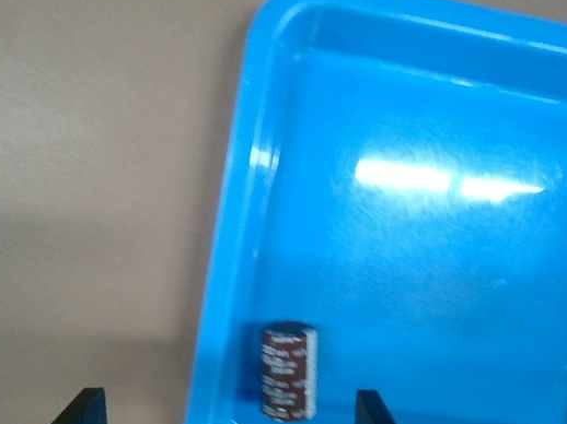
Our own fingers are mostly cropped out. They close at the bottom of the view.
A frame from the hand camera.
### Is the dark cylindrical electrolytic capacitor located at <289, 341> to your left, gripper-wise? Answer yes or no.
no

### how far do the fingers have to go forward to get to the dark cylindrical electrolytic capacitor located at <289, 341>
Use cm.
4.6

